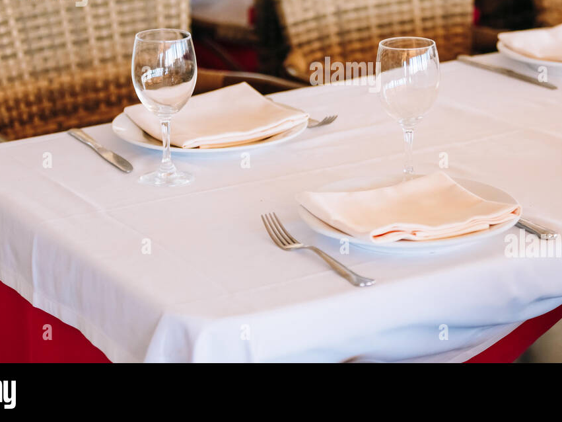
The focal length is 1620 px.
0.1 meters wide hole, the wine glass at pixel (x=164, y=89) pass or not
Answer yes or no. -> yes
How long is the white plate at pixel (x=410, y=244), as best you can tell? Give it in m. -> 0.24 meters
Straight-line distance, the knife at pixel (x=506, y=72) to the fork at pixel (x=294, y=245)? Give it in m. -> 0.69 meters
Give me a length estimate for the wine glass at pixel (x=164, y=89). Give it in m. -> 0.19 meters
